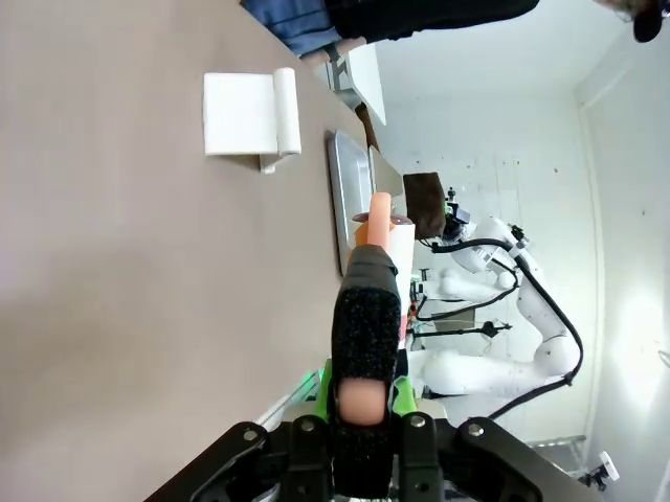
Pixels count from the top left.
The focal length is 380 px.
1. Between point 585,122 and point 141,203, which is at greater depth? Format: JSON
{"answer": "point 585,122"}
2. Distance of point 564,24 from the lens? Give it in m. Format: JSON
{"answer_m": 2.081}
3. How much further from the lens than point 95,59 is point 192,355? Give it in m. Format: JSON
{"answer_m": 0.108}
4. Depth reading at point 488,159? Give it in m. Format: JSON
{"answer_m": 3.736}
